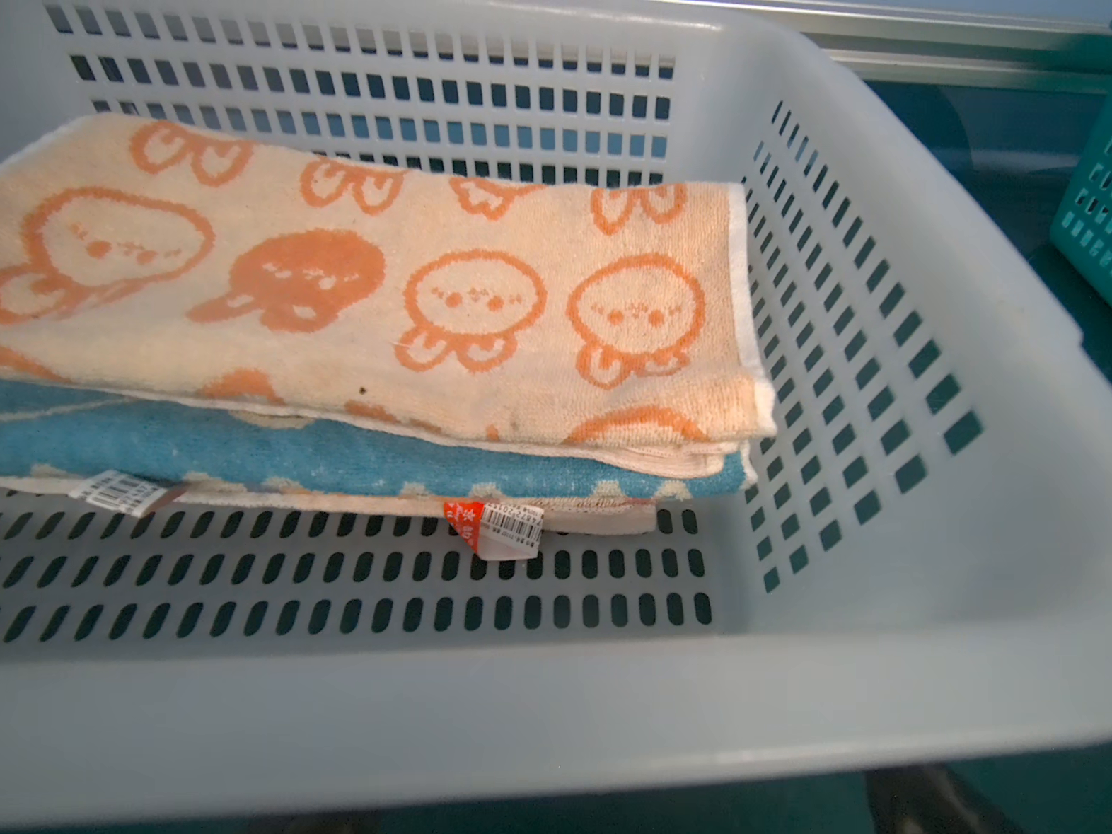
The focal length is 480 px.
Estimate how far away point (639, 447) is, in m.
0.14
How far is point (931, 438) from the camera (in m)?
0.10
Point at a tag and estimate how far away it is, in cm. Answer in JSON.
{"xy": [499, 528], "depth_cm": 14.9}
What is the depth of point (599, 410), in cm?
14.0
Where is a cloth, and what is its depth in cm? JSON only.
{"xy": [174, 263], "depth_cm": 16.0}
